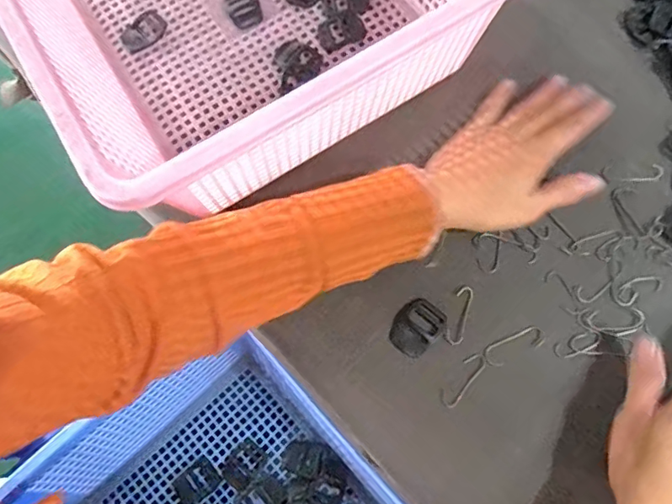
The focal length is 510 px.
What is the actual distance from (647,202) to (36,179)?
1.482m

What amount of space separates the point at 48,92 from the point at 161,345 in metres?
0.152

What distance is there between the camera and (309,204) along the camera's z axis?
0.320 m

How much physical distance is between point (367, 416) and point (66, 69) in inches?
11.97

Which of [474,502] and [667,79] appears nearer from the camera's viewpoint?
[474,502]

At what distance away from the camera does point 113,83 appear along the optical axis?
414 mm

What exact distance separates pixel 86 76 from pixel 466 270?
12.02 inches

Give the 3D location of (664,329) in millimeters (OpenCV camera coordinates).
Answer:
(228, 54, 354)

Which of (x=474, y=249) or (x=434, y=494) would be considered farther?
(x=474, y=249)

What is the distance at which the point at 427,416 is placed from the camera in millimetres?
350

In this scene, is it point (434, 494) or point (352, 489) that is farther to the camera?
point (352, 489)

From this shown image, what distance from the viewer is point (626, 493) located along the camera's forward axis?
0.294 meters

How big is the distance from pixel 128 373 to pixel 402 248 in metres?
0.181

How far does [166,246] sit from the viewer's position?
29.1cm

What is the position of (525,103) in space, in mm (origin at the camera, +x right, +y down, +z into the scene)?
(146, -115, 394)

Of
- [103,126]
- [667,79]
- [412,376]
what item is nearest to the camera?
[103,126]

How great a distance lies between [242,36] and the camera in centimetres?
44.4

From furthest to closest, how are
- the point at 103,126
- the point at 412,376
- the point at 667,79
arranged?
the point at 667,79 > the point at 412,376 > the point at 103,126

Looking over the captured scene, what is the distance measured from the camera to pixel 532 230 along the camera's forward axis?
378 mm

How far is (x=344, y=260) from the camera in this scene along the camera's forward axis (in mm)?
320

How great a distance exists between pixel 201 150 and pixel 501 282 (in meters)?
0.228

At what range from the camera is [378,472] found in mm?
349

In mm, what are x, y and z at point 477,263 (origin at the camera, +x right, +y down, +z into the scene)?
(104, 8, 374)
